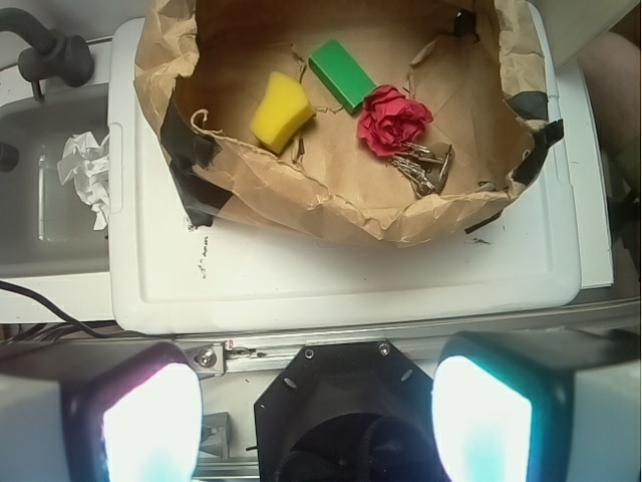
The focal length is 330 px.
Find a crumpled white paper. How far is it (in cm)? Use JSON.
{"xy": [88, 171], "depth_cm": 32.1}
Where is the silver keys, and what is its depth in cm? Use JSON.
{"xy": [422, 167], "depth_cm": 28.4}
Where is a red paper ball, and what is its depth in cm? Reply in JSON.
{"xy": [392, 118], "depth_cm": 25.4}
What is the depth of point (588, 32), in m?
0.234
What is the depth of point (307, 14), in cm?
28.9
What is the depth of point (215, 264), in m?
0.288
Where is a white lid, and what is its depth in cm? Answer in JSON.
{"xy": [331, 276], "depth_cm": 28.6}
